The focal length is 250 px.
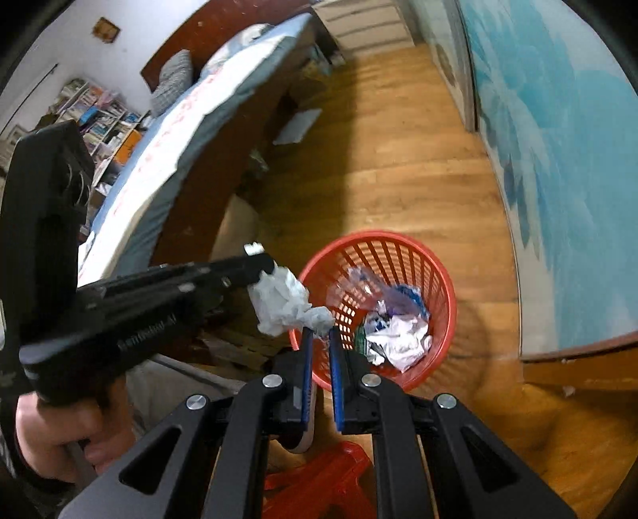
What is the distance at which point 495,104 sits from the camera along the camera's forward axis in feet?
1.17

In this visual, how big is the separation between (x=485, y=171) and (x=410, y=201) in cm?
27.0

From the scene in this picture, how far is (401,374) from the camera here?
0.45 m

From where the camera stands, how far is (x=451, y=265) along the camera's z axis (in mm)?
536

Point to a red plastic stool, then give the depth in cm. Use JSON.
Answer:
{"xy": [319, 479], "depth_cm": 35.7}

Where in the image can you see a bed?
[168, 132]

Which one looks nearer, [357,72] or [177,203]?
[177,203]

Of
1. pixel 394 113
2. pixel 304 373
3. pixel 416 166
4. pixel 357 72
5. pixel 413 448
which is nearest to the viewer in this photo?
pixel 413 448

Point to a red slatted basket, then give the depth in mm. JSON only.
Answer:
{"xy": [377, 236], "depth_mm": 388}

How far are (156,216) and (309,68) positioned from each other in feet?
3.81

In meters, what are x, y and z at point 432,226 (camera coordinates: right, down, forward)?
(0.301, -0.124, 0.592)

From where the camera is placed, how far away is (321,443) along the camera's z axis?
20.38 inches

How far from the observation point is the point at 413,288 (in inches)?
18.93

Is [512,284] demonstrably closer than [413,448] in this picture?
No

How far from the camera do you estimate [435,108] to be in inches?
28.45

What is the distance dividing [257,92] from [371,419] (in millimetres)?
806

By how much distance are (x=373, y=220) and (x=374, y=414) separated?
0.66 metres

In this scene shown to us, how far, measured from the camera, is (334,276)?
46.4 centimetres

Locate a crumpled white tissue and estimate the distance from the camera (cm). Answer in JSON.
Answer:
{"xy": [279, 300], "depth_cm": 13.7}

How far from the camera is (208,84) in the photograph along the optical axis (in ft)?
2.32

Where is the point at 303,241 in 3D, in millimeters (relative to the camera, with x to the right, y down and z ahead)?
(-51, -103, 776)
